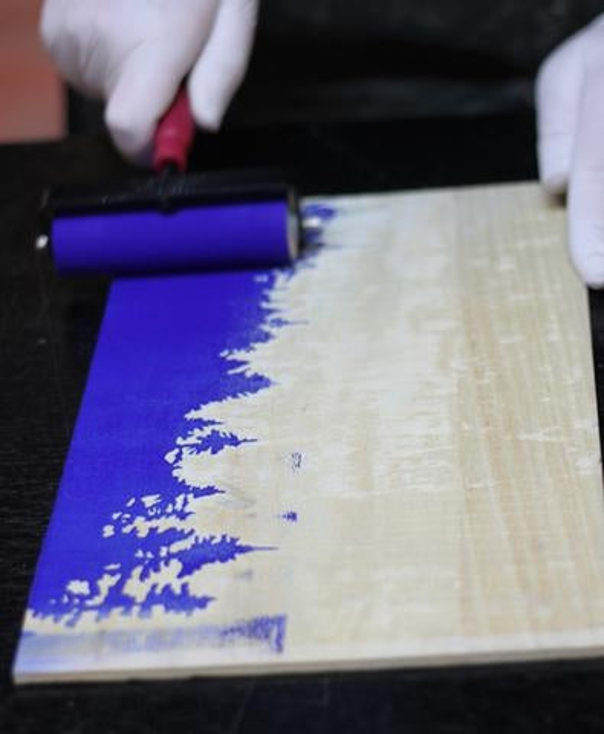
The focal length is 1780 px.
Q1. Give me the depth of the spot at pixel (x=529, y=586). Report lengths in cm. Digits only.
A1. 60.0

Q2. Which has more distance from the camera: the purple roller or the spot at pixel (x=260, y=523)?
A2. purple roller

Q3. Are the camera and the roller handle at (x=175, y=135) separated by more than 100 centimeters?
A3. no

Q4. Camera distance of the brayer in cm? Digits only.
A4. 74.3

Q5. What's the z-distance of the spot at pixel (x=138, y=349) from the camera in cm? Digits only.
A5. 71.9

Q6. So how far away from us is the spot at pixel (x=164, y=176) in this picture in cm? Digits only.
A6. 75.6

Q7. Estimate the real-world distance between the brayer at (x=175, y=217) and the roller handle at (x=175, y=135). Report lengths in cm. Digits only.
A7. 4.4

